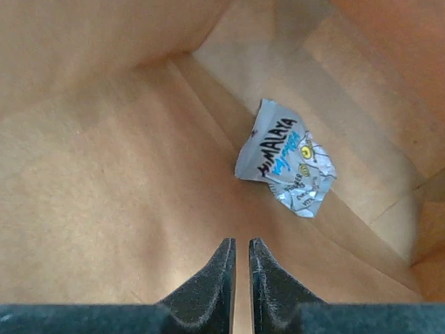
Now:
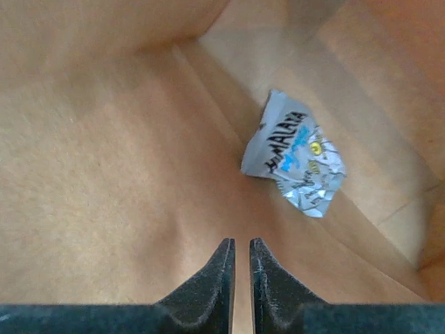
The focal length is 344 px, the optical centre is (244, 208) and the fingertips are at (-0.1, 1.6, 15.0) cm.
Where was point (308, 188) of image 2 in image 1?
[299, 190]
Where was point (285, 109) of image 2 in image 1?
[276, 117]
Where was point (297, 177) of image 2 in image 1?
[288, 180]
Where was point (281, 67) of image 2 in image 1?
[270, 77]
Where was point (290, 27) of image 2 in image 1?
[278, 40]
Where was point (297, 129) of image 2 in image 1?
[287, 135]
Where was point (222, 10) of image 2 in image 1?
[214, 25]
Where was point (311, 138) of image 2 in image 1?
[302, 143]
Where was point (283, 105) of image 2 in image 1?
[273, 112]
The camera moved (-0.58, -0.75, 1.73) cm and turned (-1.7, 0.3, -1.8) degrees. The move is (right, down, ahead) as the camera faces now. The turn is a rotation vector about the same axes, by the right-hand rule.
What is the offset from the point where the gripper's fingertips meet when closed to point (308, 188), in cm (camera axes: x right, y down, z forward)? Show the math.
Same point in image 1: (299, 190)
Lens distortion: small
Corrected for the turn = (299, 190) rotated by (1.7, -0.3, 1.8) degrees = (298, 181)
Shift in x = 298 - 308 = -10 px
Pixels from centre = 298 - 244 = 54 px
Depth = (focal length × move right - pixels from centre × move ahead) / shift = (344 × (-0.58) - 54 × 1.73) / (-10) = (-199.52 - 93.42) / (-10) = -292.94 / (-10) = 29.3 cm
Right of the camera = (x - centre x) × depth / focal length = (308 - 244) × 29.3 / 344 = 5.5 cm
Down from the camera = (y - centre y) × depth / focal length = (188 - 208) × 29.3 / 344 = -1.7 cm
Offset = (right, down, depth) - fingertips = (5.5, -1.7, 29.3) - (-0.1, 1.6, 15.0) = (5.6, -3.3, 14.3) cm
If I closed now, would that point be between the fingertips? no
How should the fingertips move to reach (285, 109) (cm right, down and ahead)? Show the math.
Same point in image 1: (276, 117)
Lens distortion: small
Corrected for the turn = (276, 117) rotated by (1.7, -0.3, 1.8) degrees = (277, 107)
Shift in x = 277 - 285 = -8 px, too small to triangulate
Depth by eye ≈ 31.0 cm
Right of the camera = (x - centre x) × depth / focal length = (285 - 244) × 31.0 / 344 = 3.7 cm
Down from the camera = (y - centre y) × depth / focal length = (109 - 208) × 31.0 / 344 = -8.9 cm
Offset = (right, down, depth) - fingertips = (3.7, -8.9, 31.0) - (-0.1, 1.6, 15.0) = (3.8, -10.5, 16.0) cm
If I closed now, would that point be between the fingertips? no
